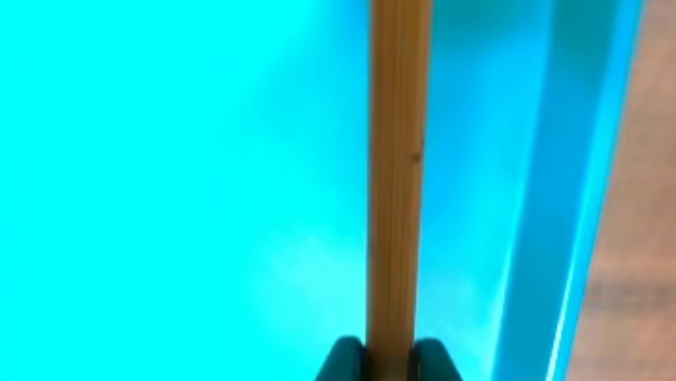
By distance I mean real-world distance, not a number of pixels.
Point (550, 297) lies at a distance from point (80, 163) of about 13.4 cm.
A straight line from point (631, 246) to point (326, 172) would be 8.5 cm long.
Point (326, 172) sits 16.6 cm from the camera.
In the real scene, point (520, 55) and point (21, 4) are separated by 13.0 cm, point to point.
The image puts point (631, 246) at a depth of 16.1 cm.
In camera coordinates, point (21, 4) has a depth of 16.4 cm.
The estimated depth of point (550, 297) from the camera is 15.7 cm.
